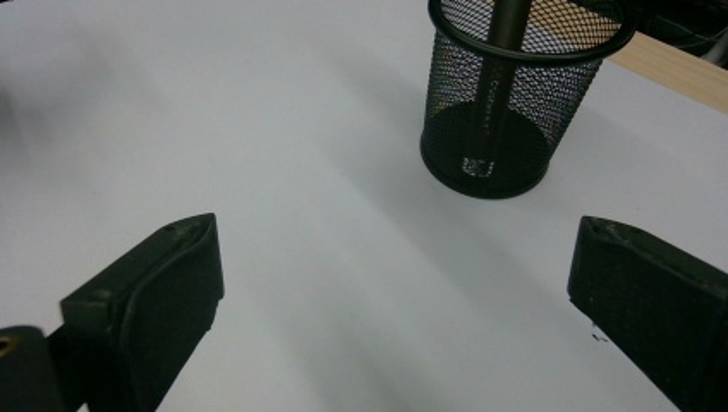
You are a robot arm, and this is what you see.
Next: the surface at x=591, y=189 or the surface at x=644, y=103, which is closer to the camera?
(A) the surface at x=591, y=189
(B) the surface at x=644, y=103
A
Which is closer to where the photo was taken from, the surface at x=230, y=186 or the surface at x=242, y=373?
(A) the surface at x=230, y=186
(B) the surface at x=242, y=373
B
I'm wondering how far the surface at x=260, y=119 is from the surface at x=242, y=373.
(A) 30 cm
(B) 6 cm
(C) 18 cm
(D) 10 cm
C
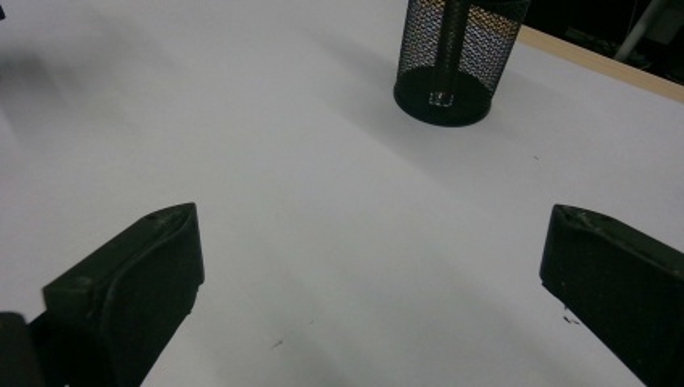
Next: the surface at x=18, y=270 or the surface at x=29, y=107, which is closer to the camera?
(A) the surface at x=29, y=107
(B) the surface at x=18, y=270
B
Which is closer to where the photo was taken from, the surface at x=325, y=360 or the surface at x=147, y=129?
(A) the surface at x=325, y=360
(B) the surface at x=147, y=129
A
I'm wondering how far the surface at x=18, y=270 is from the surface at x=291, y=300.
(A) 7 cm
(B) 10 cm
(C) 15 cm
C
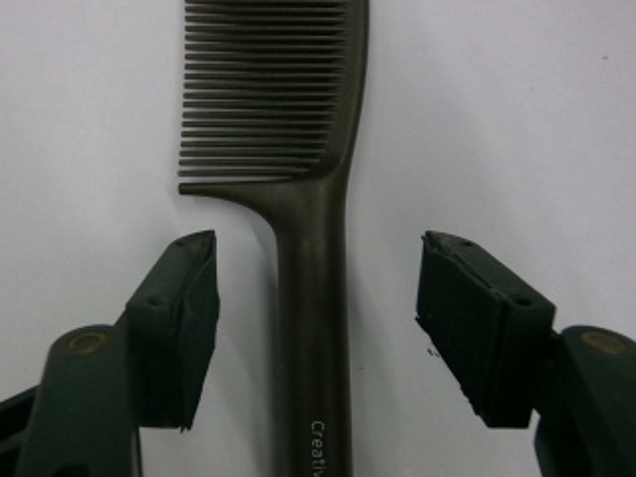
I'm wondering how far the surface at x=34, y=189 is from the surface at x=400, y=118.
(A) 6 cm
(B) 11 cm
B
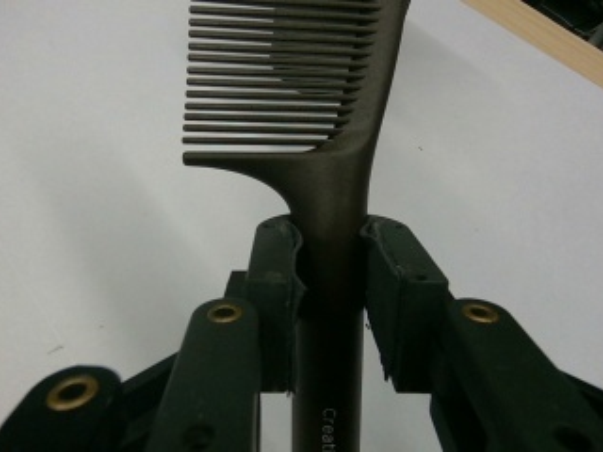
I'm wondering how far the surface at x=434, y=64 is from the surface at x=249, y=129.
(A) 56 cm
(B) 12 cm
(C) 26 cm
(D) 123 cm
C
